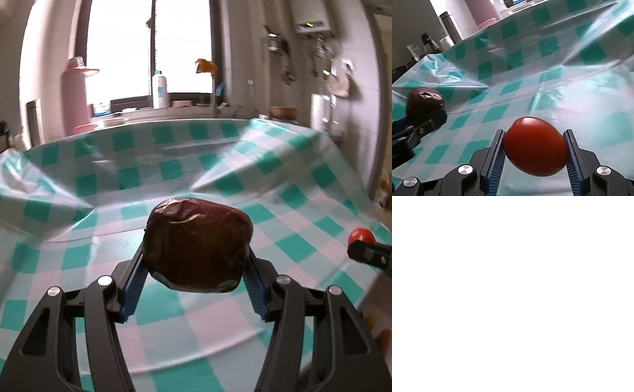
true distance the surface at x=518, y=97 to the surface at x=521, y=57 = 17.5 cm
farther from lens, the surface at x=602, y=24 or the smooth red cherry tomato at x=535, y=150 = the surface at x=602, y=24
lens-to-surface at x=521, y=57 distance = 55.0 cm
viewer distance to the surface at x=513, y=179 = 22.1 cm
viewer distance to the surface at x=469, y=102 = 54.7 cm
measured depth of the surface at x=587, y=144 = 21.1 cm
